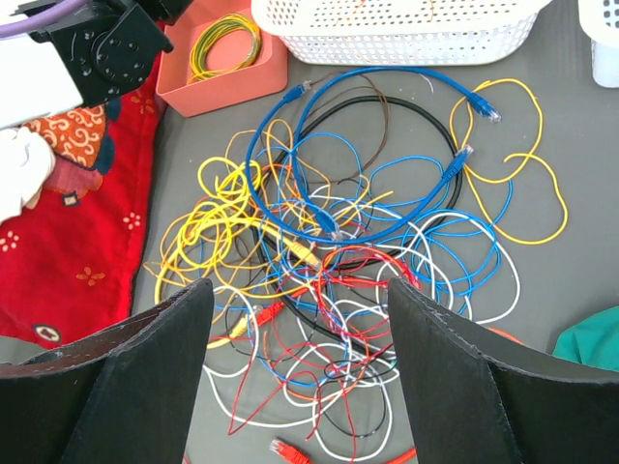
Keeping the pink box at (265,77) where it is, which way must the white basket at (416,33) be moved to reach it, right or left?
left

Would moving the gripper ahead by 30 cm carry its fingertips past the pink box at (265,77)?
nope

